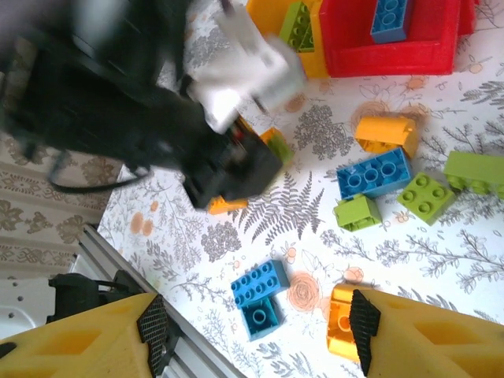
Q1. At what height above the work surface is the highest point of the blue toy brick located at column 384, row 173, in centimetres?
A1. 2.5 centimeters

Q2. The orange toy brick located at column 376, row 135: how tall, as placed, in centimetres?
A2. 3.4 centimeters

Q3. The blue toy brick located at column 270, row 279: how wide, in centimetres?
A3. 3.0 centimeters

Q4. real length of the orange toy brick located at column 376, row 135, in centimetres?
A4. 5.5 centimeters

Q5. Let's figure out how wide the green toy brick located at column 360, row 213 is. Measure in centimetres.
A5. 3.6 centimeters

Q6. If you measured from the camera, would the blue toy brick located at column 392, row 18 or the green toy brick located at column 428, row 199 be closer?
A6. the green toy brick

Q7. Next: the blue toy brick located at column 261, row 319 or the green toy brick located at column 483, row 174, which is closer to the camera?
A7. the green toy brick

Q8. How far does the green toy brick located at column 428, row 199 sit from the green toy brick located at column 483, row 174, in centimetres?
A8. 4.3 centimeters

